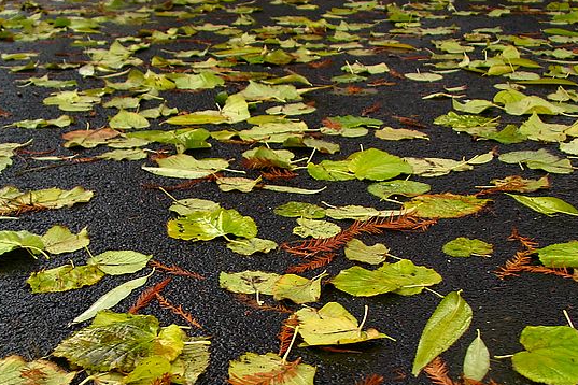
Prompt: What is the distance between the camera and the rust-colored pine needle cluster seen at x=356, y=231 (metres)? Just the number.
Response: 0.795

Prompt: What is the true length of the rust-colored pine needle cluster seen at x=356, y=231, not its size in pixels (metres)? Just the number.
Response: 0.148

